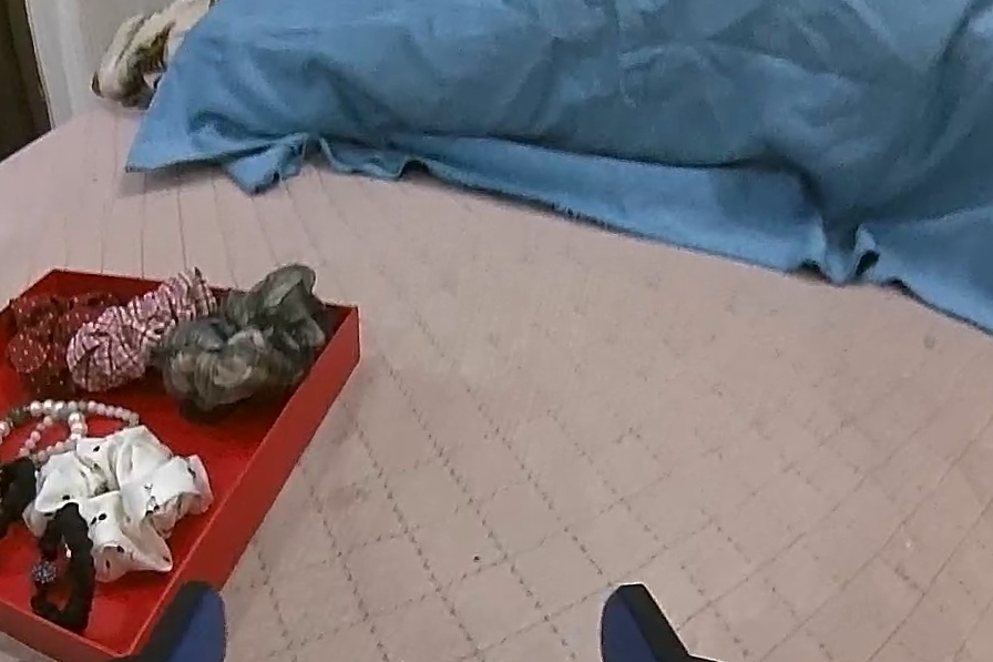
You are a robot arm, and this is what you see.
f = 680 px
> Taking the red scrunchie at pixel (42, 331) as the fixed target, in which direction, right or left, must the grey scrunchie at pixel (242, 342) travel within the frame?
left
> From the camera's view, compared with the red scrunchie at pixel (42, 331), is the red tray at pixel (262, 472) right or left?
right
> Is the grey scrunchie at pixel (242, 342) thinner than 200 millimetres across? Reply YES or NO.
YES
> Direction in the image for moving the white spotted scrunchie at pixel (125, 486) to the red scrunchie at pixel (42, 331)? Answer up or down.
up
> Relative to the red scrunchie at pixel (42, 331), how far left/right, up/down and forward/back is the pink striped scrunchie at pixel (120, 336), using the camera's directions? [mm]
right by 74, down by 10 and back by 38
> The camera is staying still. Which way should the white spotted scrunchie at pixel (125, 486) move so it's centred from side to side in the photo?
right
